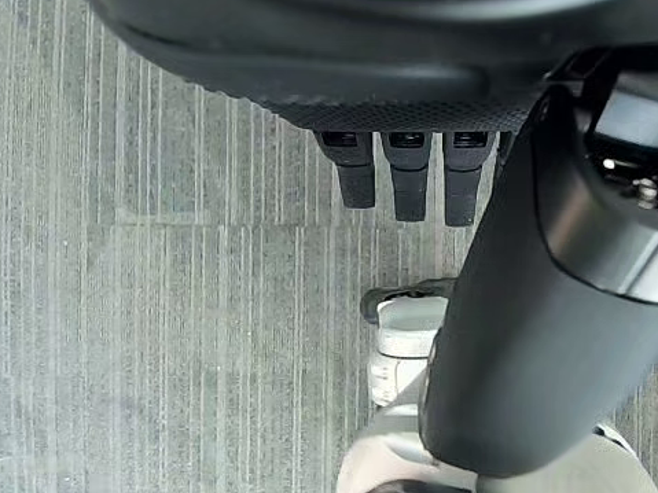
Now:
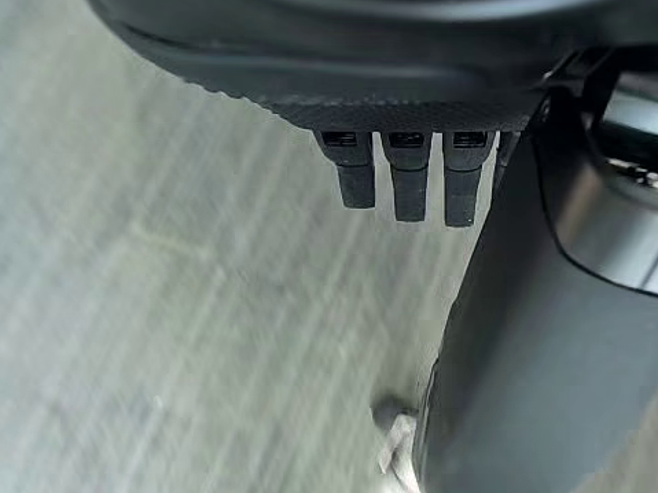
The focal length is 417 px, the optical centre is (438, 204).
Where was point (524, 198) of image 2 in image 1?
on the gripper
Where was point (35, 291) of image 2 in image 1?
[56, 305]
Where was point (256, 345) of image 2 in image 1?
[288, 288]
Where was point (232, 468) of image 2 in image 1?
[311, 402]
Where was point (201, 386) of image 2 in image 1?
[251, 341]
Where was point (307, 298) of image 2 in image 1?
[319, 229]
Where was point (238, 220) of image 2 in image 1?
[219, 174]
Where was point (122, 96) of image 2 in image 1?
[47, 84]
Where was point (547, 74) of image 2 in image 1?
on the gripper
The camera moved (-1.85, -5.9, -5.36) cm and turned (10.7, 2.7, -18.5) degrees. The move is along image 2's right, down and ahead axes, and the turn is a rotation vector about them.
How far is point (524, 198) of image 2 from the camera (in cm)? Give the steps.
Same point in image 1: it moves with the camera, so can't triangulate
Depth by eye ≈ 6.2 cm
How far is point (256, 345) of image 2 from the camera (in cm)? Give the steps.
Same point in image 1: (288, 288)
Lens distortion: small
With the camera's turn undone = (288, 288) rotated by (-10.7, -2.7, 18.5) degrees = (225, 314)
Disparity in x = 225 - 256 = -31 px
Pixels from centre = 225 - 438 = -213 px
Depth = (focal length × move right - pixels from centre × move ahead) / disparity = (417 × (-1.85) - (-213) × (-5.36)) / (-31) = (-771.45 - 1141.68) / (-31) = -1913.13 / (-31) = 61.7 cm
